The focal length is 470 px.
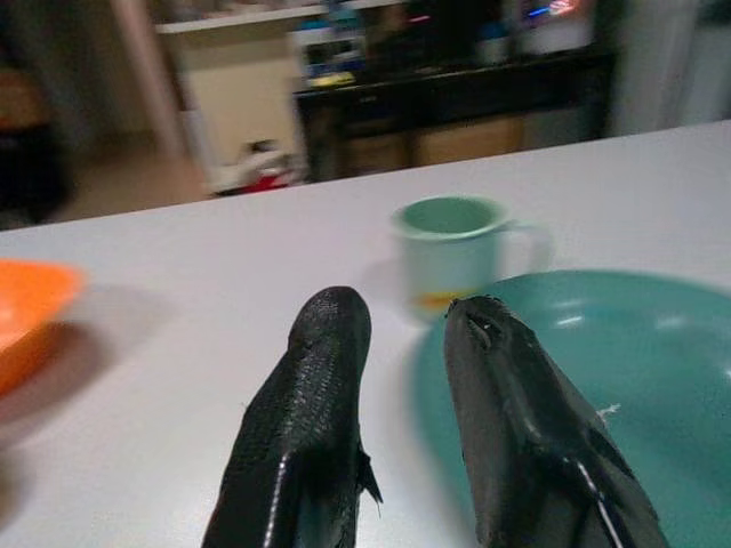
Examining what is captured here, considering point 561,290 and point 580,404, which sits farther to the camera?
point 561,290

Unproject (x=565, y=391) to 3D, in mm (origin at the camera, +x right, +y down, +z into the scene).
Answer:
(28, 17, 66)

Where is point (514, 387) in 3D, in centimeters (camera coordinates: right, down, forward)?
(2.0, 1.6, 6.6)

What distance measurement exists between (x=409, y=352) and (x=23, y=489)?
0.791 feet

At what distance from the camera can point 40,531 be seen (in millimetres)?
240

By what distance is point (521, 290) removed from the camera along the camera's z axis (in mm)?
333

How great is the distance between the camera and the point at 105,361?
1.190ft

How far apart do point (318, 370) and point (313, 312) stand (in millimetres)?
20

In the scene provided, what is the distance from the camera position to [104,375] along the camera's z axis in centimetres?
34.9

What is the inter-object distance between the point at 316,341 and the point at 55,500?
269 mm

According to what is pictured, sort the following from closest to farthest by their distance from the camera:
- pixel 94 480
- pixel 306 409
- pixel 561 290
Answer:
pixel 306 409
pixel 94 480
pixel 561 290

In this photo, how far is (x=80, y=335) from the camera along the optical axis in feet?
1.31

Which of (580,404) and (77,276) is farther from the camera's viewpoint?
(77,276)

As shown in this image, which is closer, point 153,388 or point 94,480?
point 94,480

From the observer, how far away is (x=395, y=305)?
1.229 ft

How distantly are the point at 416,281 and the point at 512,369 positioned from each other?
25.4 cm

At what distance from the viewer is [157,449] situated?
280 millimetres

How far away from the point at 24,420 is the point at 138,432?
9.0 centimetres

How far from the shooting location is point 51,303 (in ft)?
1.20

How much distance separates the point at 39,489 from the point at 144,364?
0.348ft

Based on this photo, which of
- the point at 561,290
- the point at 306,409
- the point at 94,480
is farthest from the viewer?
the point at 561,290

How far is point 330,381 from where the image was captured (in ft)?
0.22

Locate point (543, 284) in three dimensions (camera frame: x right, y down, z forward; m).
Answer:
(0.124, 0.008, 0.333)
